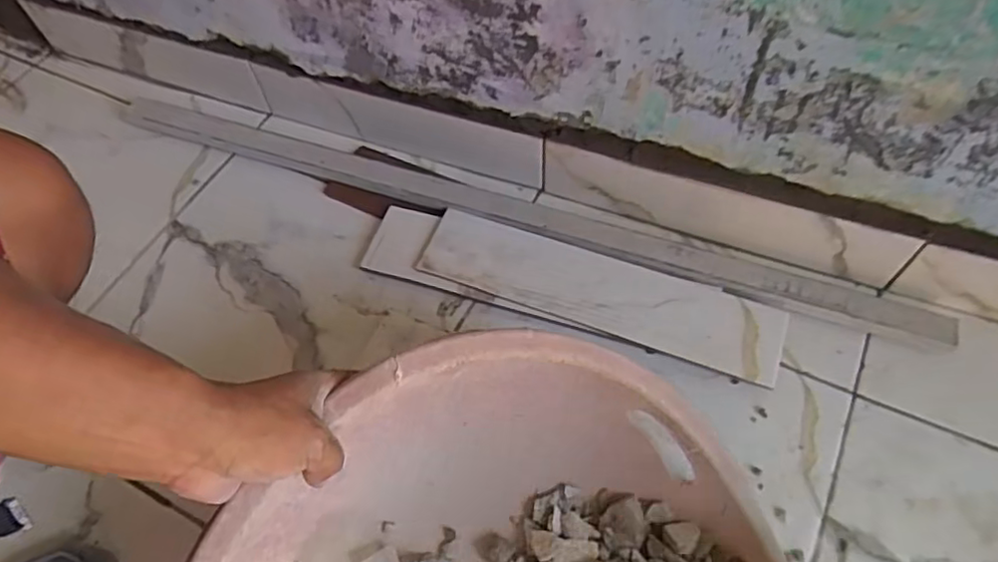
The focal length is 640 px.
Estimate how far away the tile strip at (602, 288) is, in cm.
69.7
